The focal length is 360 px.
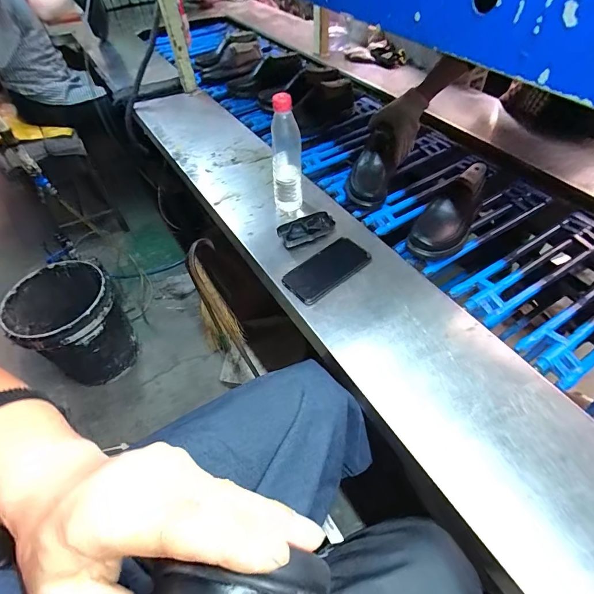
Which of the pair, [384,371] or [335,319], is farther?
[335,319]

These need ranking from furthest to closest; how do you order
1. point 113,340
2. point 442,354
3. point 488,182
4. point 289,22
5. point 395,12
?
point 289,22, point 113,340, point 488,182, point 442,354, point 395,12

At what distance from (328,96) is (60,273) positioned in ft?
3.537

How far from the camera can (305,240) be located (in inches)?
27.58

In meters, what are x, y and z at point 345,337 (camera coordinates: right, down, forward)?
(0.078, 0.064, 0.572)

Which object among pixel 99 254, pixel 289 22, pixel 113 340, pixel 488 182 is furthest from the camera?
pixel 289 22

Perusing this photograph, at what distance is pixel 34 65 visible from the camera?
144.5cm

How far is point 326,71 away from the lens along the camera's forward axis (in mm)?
1148

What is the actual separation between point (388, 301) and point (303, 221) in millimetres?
240

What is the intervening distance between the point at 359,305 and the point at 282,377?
19.6cm

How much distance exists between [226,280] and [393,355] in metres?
0.874

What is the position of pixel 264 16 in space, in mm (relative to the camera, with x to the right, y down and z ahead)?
(-176, -1516, 1925)

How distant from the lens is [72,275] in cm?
125.1

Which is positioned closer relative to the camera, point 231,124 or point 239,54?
point 231,124

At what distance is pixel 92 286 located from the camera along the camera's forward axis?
1.274 meters

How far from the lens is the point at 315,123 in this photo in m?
1.099

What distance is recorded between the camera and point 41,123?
153.1cm

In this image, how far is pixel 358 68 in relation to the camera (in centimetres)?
133.7

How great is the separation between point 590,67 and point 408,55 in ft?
4.028

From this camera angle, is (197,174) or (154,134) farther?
(154,134)

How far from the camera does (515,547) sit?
39.9 cm

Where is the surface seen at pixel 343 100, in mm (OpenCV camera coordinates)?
(144, -611, 1106)

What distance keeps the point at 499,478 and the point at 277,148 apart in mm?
649
